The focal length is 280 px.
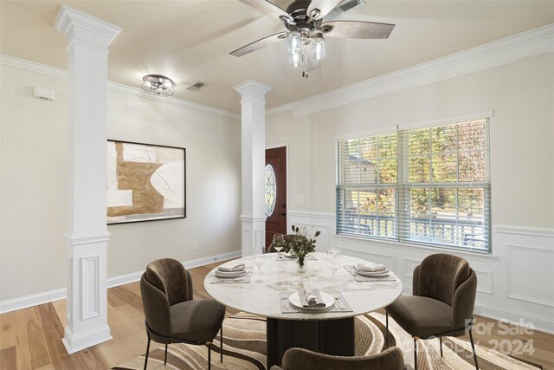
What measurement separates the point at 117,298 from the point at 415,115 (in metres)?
4.27

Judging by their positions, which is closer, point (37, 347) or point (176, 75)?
point (37, 347)

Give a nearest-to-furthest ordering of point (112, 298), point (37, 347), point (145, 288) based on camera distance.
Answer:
point (145, 288), point (37, 347), point (112, 298)

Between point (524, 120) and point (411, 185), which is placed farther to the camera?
point (411, 185)

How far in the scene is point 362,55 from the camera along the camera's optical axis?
10.1ft

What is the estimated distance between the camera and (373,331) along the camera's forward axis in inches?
103

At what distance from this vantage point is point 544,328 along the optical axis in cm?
261

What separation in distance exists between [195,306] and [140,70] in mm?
2862

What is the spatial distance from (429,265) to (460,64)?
2.27m

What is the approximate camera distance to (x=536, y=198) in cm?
267

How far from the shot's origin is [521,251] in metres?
2.74

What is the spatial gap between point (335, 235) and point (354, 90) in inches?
82.2

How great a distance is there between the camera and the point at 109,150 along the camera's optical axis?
12.5 ft

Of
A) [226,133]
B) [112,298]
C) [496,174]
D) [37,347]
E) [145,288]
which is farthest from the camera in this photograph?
[226,133]

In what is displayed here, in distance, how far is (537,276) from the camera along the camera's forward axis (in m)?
2.65

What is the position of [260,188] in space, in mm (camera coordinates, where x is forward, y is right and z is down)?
(4023, -228, 49)

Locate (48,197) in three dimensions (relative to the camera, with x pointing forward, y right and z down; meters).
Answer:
(3.33, -2.69, 0.14)

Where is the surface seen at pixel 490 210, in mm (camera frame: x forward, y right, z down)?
(2943, 2225, 271)

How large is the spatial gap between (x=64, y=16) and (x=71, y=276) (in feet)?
7.03

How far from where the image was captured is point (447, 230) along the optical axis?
3.21 m

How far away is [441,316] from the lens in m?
1.87

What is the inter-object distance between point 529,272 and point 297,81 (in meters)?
3.28
